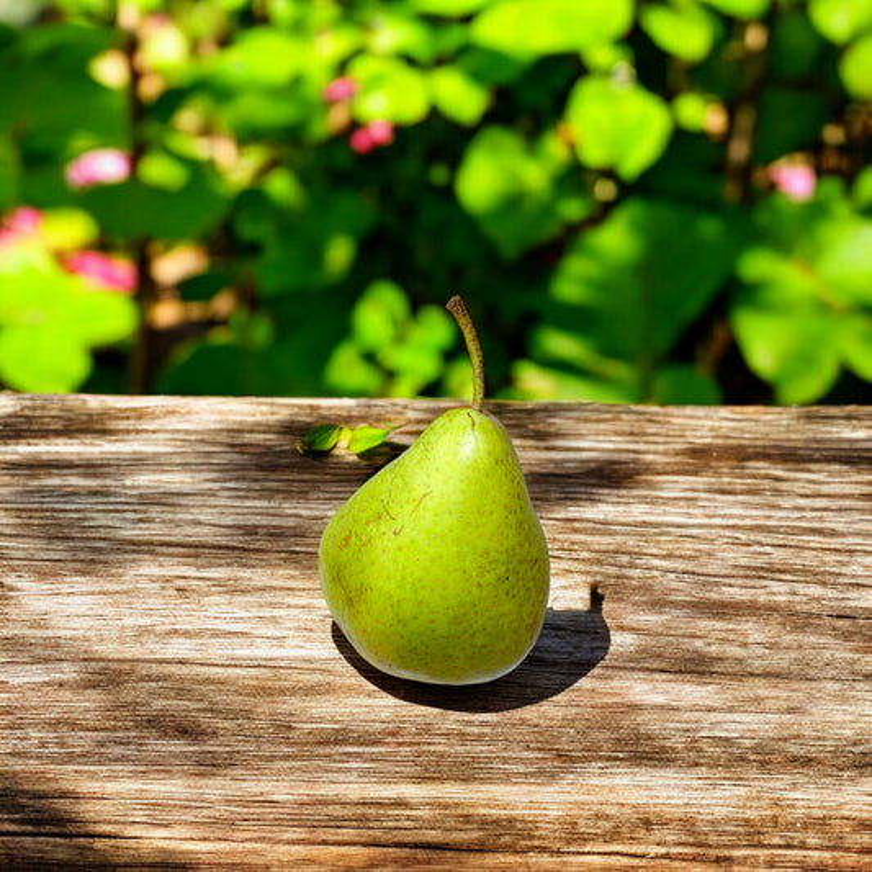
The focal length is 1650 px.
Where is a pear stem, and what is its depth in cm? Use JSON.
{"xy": [470, 347], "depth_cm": 48.8}
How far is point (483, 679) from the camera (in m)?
0.471
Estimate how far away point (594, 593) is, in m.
0.522
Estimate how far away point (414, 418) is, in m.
0.617
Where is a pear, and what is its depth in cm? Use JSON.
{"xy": [440, 552], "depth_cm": 46.0}
